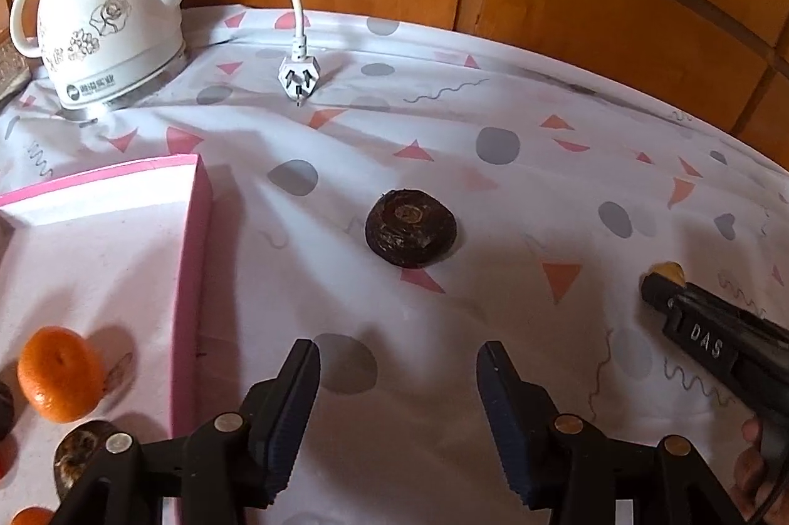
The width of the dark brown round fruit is 4.2 cm.
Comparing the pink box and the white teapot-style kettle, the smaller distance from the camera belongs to the pink box.
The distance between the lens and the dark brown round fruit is 18.2 cm.
